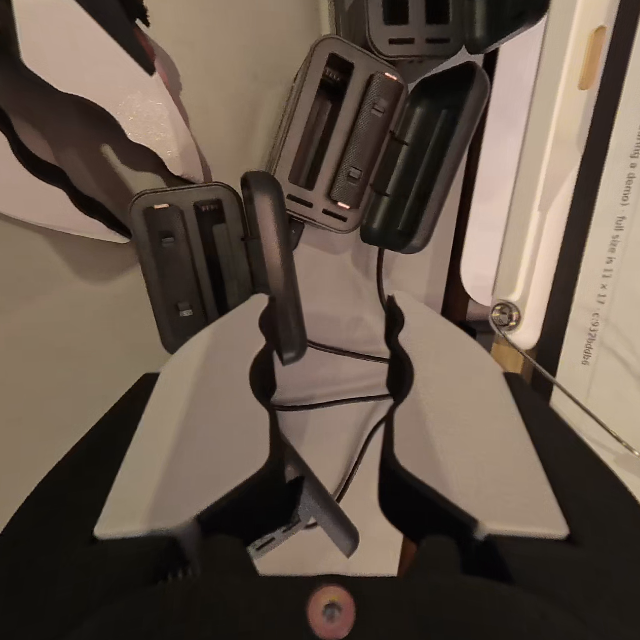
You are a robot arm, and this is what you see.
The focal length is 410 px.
The scene depth at pixel (34, 323) is 22cm.
For pixel (340, 446) versus pixel (534, 199), closer to the camera is pixel (534, 199).
The z-distance from the camera to pixel (353, 154) is 18cm.
distance from pixel (563, 170) to pixel (142, 498) is roughly 16cm
The scene depth at pixel (142, 498) is 7cm.
Pixel (383, 344) lies at roughly 27cm from the camera.
The picture puts pixel (563, 170) at a depth of 14cm.
